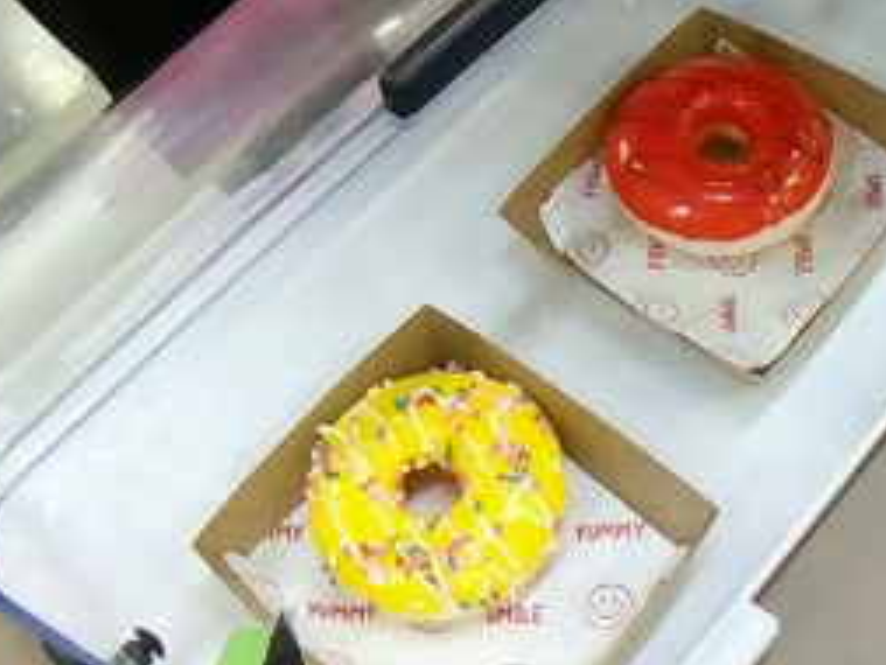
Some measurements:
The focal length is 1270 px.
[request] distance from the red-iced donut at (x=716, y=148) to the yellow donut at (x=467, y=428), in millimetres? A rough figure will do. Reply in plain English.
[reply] About 158 mm, straight-line.
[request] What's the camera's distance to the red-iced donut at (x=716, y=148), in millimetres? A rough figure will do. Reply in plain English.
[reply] I'd estimate 517 mm.
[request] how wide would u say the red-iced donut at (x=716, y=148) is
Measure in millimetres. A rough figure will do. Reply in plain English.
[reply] That'd be about 92 mm.
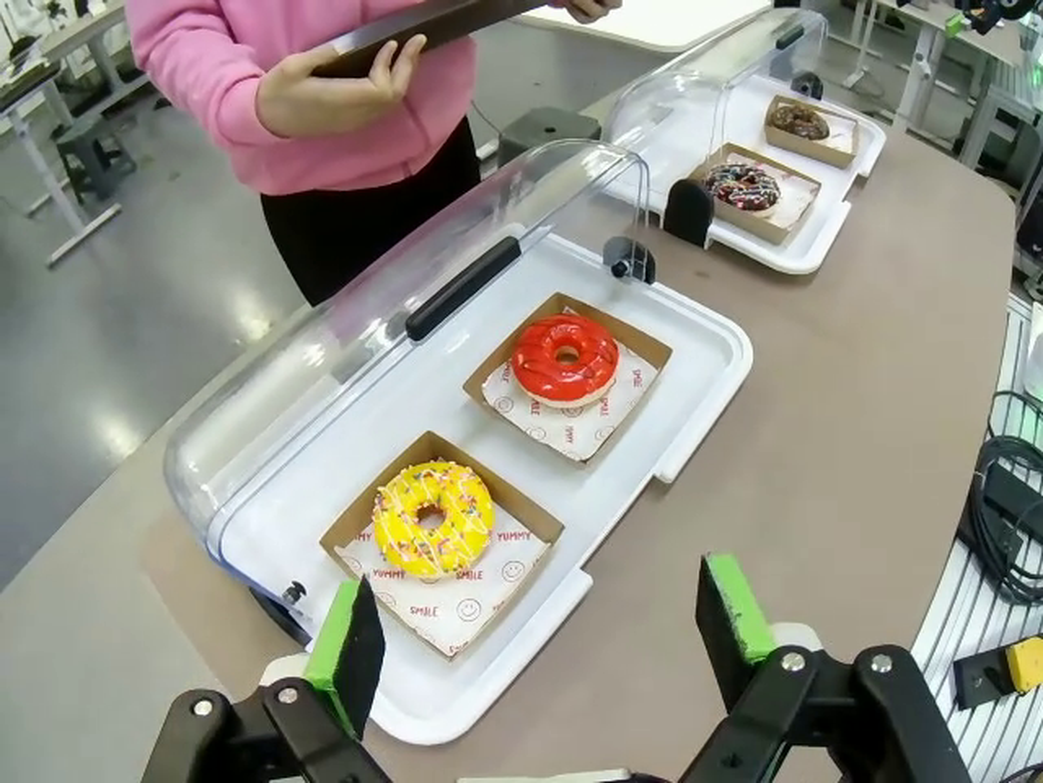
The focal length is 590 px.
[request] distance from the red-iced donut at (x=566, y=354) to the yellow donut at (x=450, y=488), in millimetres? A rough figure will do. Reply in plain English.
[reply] About 170 mm, straight-line.
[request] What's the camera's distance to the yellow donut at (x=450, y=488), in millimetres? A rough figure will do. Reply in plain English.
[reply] I'd estimate 443 mm.
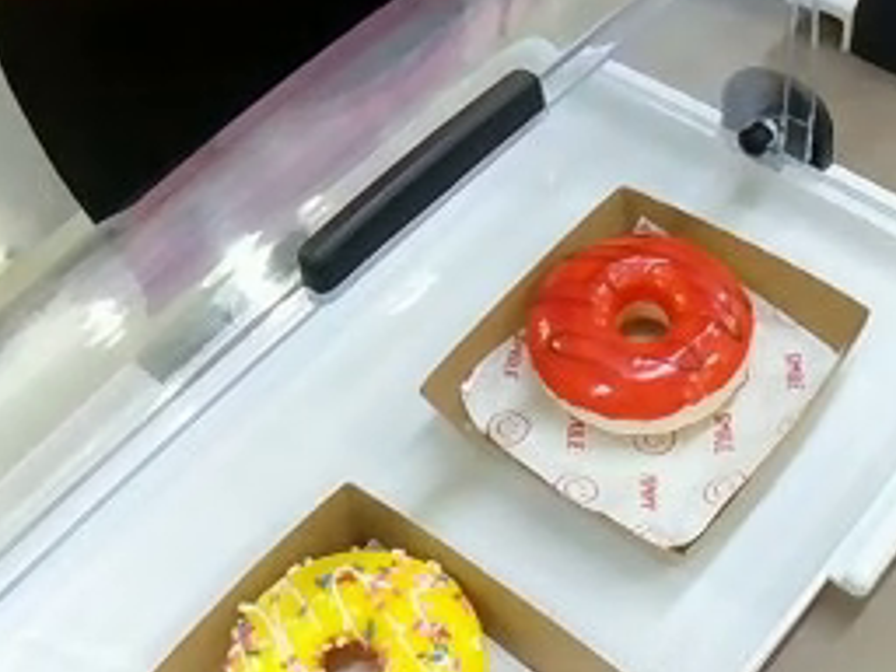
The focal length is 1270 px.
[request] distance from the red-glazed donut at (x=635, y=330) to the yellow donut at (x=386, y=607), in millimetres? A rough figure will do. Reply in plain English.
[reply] About 158 mm, straight-line.
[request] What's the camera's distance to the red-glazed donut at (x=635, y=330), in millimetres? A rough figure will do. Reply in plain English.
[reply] I'd estimate 519 mm.
